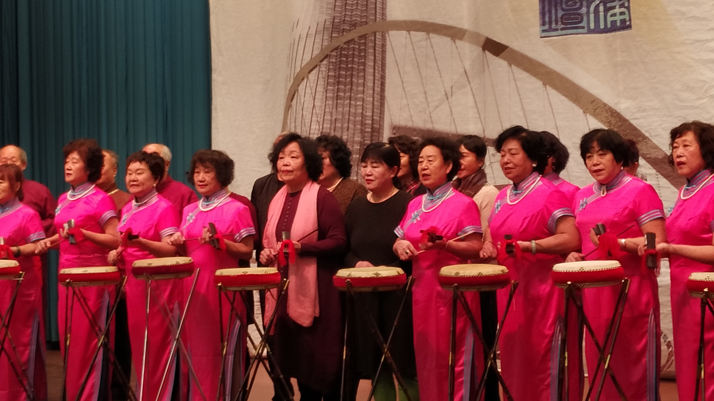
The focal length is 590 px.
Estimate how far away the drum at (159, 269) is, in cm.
307.0
